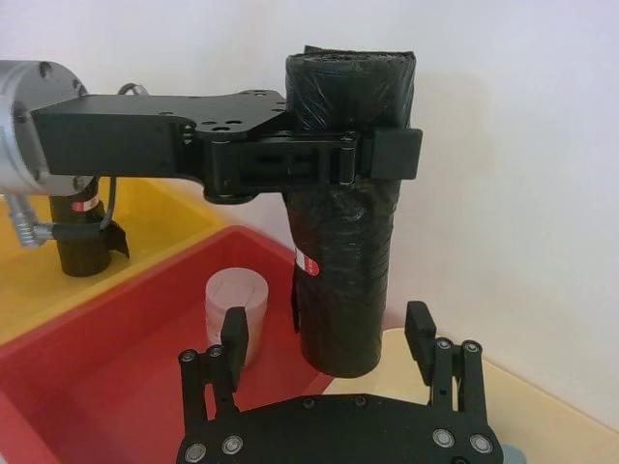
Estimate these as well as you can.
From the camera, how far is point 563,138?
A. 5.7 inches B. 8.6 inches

B

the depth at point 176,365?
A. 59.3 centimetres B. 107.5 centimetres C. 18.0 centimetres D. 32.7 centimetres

D

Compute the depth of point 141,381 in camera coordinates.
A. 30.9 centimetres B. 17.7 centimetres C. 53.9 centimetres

A

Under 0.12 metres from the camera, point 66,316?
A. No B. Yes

A

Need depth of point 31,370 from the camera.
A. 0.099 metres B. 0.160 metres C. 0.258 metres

C

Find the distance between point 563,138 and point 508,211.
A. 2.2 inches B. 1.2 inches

A

